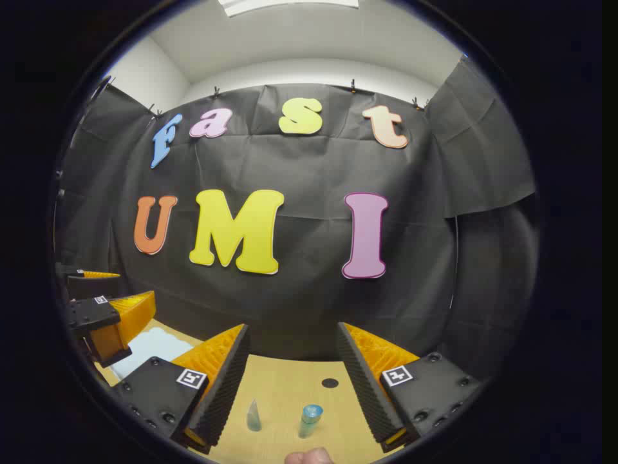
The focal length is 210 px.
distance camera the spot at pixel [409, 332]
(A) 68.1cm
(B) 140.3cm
(A)
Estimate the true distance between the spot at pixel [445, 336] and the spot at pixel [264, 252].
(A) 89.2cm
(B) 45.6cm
(A)
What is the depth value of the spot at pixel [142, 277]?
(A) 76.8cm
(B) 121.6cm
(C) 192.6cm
(A)
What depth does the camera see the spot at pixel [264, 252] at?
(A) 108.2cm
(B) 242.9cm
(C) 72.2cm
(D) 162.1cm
(C)
